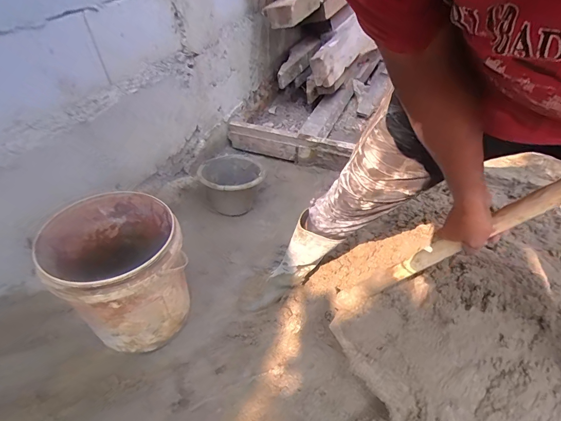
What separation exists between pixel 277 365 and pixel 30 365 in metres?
0.652

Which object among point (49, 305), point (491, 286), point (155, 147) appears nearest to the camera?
point (491, 286)

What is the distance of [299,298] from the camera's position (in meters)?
1.009

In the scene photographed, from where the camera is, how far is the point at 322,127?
1.656m

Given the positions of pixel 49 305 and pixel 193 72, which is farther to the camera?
pixel 193 72

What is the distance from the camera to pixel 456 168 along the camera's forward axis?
47.6cm

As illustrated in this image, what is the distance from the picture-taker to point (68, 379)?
2.834 ft

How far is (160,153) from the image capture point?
4.315 ft

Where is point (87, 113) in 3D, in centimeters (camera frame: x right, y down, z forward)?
(-55.8, -27.8, 101.3)

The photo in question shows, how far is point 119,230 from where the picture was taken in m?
0.978

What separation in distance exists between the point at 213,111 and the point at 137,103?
0.419 meters

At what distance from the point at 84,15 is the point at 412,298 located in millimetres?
1183

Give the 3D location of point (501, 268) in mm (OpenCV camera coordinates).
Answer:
(578, 153, 842)

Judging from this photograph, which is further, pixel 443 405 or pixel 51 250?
pixel 51 250

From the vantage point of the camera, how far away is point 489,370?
27.80 inches

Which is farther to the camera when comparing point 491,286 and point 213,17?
point 213,17

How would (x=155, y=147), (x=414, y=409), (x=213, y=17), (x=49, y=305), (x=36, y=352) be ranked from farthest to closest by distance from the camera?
1. (x=213, y=17)
2. (x=155, y=147)
3. (x=49, y=305)
4. (x=36, y=352)
5. (x=414, y=409)

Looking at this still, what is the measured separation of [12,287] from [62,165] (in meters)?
0.373

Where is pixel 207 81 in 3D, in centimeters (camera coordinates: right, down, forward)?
(-30.4, -53.8, 145.7)

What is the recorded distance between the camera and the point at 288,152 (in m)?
1.549

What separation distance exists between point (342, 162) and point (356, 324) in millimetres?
891

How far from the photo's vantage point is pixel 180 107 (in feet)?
4.443

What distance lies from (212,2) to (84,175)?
0.872m
